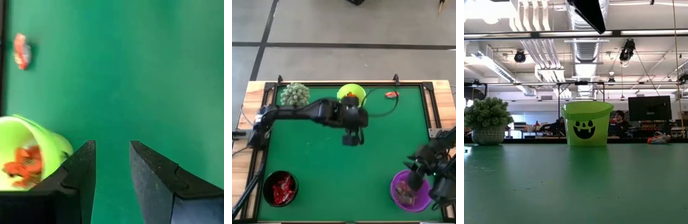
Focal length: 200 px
<question>To center the lime basket @ (12, 162) on the gripper's axis, what sideways and vertical motion is required (inches)?</question>
<answer>6.2 to the left, 5.8 down</answer>
<question>how far ahead of the gripper tips is the lime basket @ (12, 162) along its axis
Give it in inches. Number only.</question>
<answer>8.2</answer>
